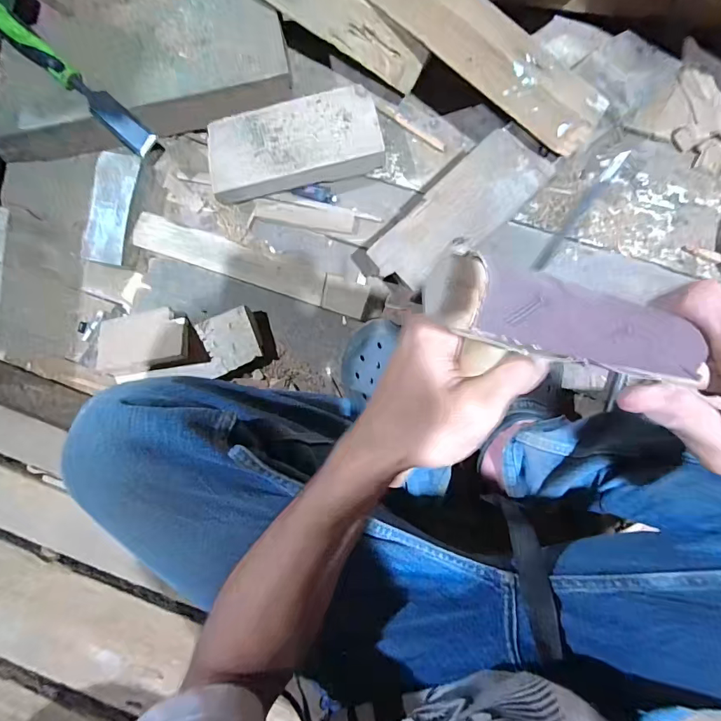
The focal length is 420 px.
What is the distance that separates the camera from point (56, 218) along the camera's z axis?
675 mm

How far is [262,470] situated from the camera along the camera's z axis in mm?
308

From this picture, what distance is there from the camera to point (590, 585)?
0.35 metres

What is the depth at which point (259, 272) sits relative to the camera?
622 millimetres

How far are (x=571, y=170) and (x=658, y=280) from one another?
0.21m

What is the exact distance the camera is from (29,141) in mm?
620

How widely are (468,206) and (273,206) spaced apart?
0.30 meters

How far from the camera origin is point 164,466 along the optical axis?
0.29 meters

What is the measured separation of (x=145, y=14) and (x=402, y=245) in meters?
0.49

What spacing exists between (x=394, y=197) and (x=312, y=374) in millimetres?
305

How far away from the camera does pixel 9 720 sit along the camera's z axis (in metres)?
0.59

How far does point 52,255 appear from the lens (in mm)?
677

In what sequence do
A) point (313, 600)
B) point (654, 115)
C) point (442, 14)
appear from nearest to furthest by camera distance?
point (313, 600) < point (442, 14) < point (654, 115)

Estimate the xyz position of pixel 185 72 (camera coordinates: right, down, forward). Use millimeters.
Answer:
(-239, -396, 572)

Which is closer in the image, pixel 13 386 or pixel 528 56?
pixel 528 56

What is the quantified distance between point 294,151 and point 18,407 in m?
0.50

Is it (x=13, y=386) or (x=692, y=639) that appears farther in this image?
(x=13, y=386)

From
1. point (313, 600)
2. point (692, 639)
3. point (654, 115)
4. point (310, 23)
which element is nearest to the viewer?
point (313, 600)

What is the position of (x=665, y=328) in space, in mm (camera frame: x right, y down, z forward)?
(123, -13, 168)

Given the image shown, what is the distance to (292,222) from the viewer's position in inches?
25.19

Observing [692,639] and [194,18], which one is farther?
[194,18]

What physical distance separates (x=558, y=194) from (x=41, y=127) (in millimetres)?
761

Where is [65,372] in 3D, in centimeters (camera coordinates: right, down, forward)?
(-47.0, 1.8, 67.4)
